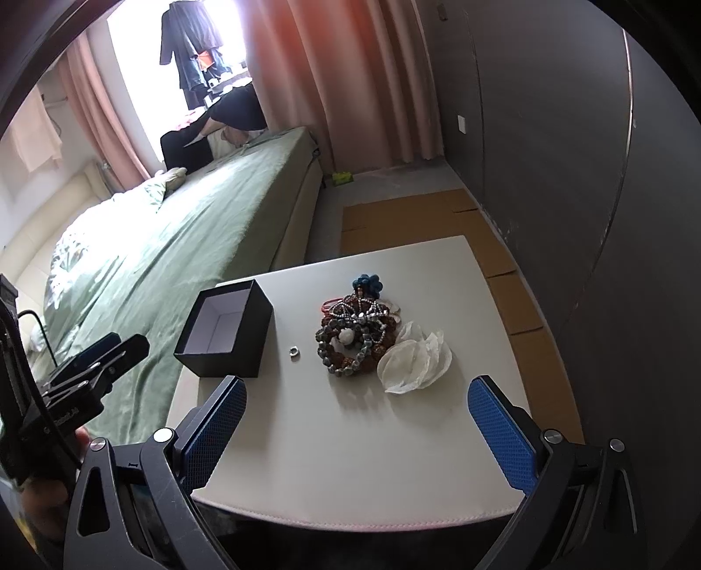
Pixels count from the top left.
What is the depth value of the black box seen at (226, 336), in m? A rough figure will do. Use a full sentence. Relative to the camera, the black box seen at (226, 336) sits at a depth of 0.37 m.
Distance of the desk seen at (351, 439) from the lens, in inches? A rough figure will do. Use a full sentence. The desk seen at (351, 439) is at a depth of 9 in.
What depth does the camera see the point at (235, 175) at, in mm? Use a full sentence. From where the picture was taken, the point at (235, 175) is about 1008 mm away.
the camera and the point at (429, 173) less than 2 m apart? Yes
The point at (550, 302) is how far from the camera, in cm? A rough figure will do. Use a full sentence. Looking through the camera, the point at (550, 302) is about 67 cm away.
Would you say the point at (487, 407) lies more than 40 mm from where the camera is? Yes
